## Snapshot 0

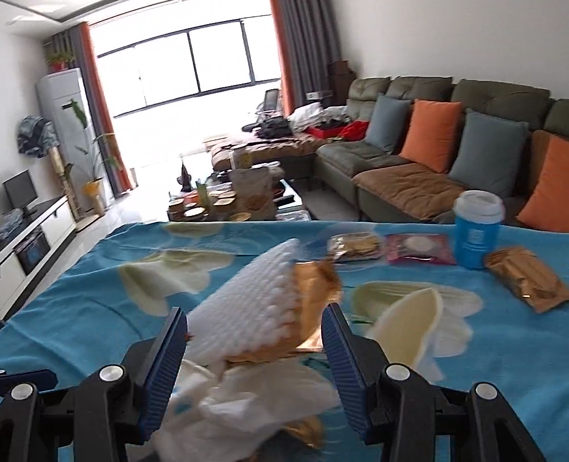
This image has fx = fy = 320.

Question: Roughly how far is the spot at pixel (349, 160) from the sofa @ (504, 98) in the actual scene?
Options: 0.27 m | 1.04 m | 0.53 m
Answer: 1.04 m

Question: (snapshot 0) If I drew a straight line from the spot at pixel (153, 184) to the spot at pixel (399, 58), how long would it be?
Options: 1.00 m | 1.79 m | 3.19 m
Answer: 3.19 m

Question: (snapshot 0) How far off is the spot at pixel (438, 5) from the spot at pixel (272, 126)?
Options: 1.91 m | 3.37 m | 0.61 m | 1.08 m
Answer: 1.91 m

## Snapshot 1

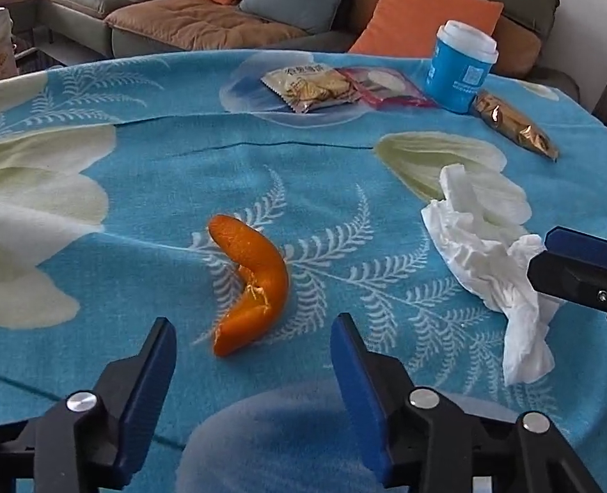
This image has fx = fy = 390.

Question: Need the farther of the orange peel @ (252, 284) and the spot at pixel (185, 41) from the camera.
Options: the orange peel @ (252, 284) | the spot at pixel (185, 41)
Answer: the spot at pixel (185, 41)

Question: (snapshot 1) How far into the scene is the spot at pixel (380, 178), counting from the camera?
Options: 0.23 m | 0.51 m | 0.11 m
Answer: 0.23 m

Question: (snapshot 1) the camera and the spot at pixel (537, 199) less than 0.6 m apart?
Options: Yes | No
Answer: Yes

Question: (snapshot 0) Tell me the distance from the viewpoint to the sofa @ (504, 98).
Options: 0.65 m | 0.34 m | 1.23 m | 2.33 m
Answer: 1.23 m

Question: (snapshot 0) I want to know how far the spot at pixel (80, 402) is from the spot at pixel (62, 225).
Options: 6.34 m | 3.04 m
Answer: 3.04 m

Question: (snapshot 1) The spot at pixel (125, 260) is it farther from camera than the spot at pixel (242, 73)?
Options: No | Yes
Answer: No

